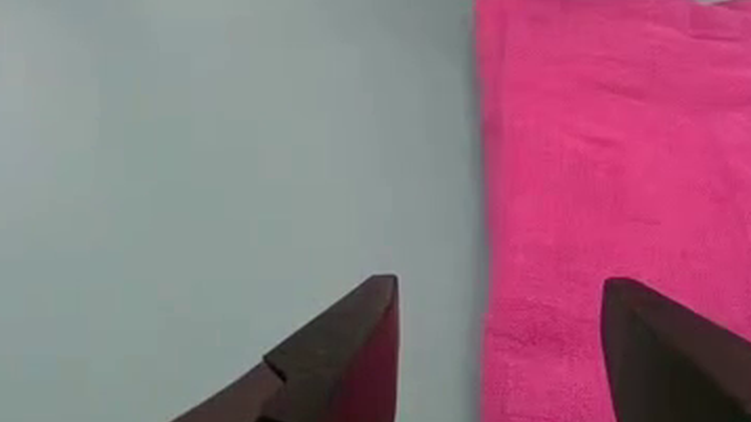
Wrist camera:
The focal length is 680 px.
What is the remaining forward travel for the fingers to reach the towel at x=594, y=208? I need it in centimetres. roughly 8.9 cm
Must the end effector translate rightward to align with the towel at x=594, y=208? yes
